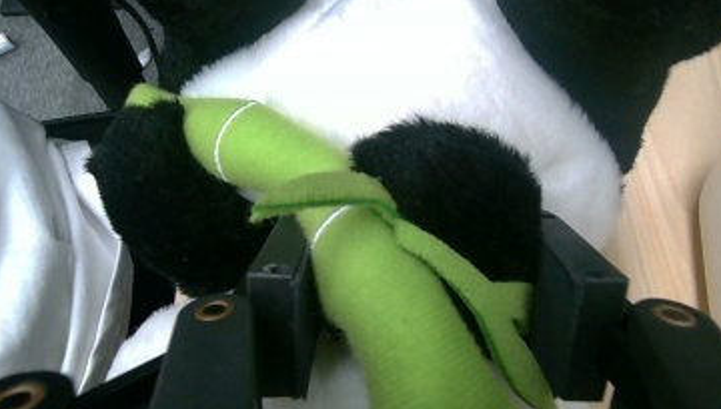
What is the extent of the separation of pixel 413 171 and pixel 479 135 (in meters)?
0.014

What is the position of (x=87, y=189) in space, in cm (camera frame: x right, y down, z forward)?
(-18.4, -1.0, 29.7)

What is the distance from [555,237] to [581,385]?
0.025 meters

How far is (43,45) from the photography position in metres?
1.058

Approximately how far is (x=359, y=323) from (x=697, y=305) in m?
0.183

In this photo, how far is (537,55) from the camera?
0.080 meters

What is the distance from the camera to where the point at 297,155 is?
0.244 ft

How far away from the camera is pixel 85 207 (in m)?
0.290

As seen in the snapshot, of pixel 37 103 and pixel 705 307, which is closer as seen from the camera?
pixel 705 307

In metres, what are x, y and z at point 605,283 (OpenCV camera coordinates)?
(0.038, 0.012, 0.066)

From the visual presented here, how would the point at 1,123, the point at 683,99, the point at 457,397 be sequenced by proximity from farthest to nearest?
the point at 1,123, the point at 683,99, the point at 457,397

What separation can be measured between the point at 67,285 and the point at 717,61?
0.374 metres

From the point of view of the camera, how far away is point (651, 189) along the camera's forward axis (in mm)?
197

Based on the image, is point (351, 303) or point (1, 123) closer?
point (351, 303)

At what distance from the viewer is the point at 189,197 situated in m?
0.087

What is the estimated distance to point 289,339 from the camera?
0.233 feet

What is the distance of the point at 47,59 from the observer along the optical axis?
1044mm

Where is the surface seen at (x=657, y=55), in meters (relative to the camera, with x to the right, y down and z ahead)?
(0.055, -0.028, 0.078)

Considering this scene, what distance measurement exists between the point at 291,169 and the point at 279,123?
10 mm

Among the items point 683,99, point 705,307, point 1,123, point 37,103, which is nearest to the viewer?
point 705,307

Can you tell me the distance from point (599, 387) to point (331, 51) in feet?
0.278

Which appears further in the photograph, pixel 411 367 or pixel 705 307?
pixel 705 307

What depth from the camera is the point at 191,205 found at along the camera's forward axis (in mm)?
87
